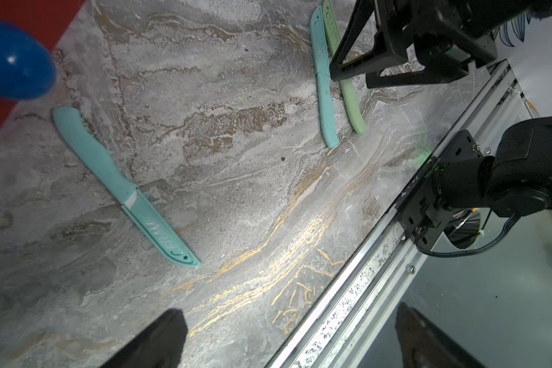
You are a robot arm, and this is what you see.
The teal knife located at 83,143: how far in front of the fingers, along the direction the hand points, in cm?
13 centimeters.

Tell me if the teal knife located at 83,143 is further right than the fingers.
No.

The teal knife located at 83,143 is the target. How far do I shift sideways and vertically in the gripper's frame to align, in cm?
Left by 18 centimeters, up by 4 centimeters.

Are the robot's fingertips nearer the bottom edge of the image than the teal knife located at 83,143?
Yes.

